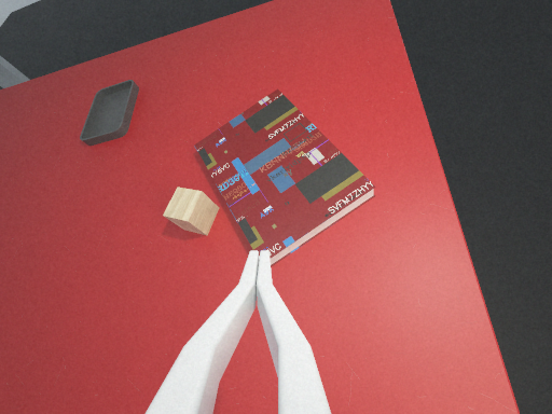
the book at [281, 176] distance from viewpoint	390 millimetres
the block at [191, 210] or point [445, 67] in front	the block at [191, 210]
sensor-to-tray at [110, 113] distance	626 millimetres
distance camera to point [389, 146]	390 millimetres
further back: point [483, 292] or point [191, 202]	point [483, 292]
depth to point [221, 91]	552 millimetres
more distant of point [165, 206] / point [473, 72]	point [473, 72]
